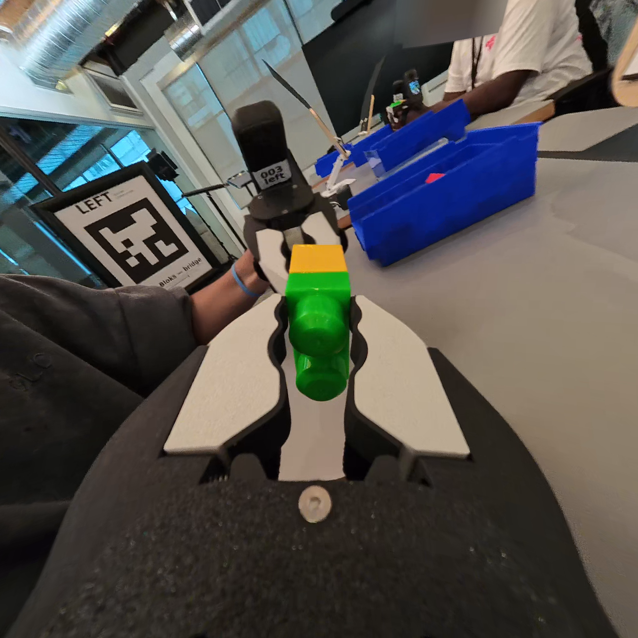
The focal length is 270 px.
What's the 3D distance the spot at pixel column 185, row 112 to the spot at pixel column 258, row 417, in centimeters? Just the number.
571.7
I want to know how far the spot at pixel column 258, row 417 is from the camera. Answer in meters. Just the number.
0.069
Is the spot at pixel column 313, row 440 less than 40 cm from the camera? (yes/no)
Yes.
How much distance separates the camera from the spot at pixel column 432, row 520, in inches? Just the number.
1.9
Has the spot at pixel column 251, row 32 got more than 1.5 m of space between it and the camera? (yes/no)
Yes.
